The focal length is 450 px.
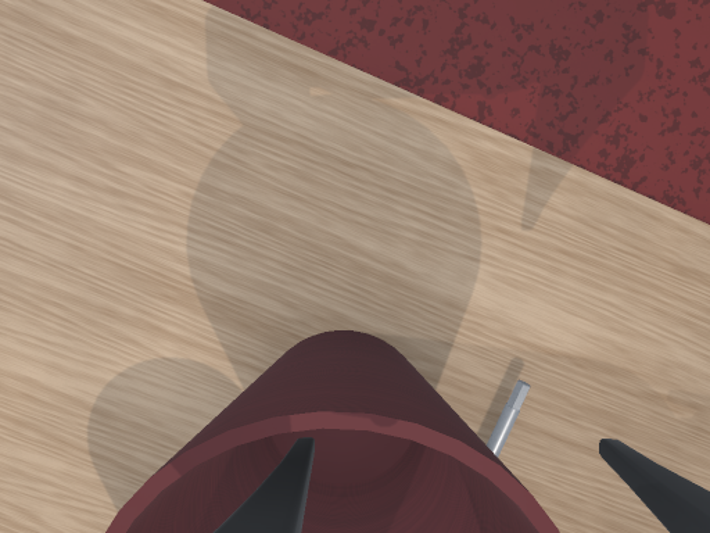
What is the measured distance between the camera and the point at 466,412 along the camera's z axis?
0.178 metres

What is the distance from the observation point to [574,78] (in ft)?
0.535

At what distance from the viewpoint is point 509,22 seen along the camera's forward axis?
0.160 m

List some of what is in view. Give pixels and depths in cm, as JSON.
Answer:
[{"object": "cup", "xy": [345, 461], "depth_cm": 17.5}]

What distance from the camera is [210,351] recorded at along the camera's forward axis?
6.82 inches

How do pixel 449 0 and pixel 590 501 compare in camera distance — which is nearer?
pixel 449 0

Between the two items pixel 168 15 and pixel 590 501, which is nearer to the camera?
pixel 168 15

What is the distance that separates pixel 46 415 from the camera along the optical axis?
0.578ft

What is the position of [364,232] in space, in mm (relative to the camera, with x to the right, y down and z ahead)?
(3, -13, 168)

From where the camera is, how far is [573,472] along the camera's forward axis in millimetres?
181

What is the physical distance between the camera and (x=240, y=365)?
6.86 inches

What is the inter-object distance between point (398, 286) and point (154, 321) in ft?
0.309

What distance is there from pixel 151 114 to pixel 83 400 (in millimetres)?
113

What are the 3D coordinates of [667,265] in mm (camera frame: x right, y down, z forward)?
(119, 0, 170)

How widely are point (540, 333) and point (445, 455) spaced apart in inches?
2.47

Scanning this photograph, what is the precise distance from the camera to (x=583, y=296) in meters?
0.172

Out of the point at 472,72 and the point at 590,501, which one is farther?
the point at 590,501
